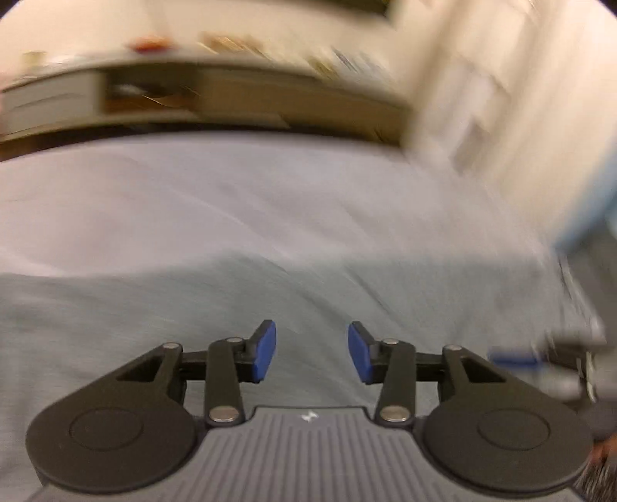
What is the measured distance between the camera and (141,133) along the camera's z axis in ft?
3.609

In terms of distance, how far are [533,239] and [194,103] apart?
135.1 centimetres

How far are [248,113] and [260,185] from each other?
1.058m

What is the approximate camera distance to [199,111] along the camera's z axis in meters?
1.104

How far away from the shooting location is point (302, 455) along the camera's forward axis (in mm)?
51

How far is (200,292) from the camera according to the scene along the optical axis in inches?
9.24

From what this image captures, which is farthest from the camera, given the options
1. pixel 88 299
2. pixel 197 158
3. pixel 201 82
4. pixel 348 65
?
pixel 348 65

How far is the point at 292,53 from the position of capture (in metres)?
1.266

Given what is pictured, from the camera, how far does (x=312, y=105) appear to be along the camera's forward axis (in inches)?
49.67

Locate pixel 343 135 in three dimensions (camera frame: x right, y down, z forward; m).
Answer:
(0.175, -0.692, 1.449)

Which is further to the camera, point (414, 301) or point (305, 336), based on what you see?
point (414, 301)

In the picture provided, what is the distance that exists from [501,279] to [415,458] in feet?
1.452

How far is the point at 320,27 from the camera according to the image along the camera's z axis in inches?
46.48

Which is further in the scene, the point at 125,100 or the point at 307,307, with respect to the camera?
the point at 125,100

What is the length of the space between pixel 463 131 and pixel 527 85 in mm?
571

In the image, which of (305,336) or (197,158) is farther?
(197,158)

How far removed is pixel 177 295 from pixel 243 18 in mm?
1530

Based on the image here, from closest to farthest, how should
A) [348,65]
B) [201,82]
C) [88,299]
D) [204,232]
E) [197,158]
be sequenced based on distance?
[88,299] → [204,232] → [197,158] → [201,82] → [348,65]

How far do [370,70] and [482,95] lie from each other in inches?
27.97

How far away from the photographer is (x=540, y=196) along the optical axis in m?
1.279

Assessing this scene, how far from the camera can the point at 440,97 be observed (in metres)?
1.468

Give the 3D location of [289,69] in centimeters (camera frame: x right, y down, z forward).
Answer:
(-9.9, -90.1, 112.1)

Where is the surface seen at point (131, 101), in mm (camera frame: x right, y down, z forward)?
(-858, -773, 1023)
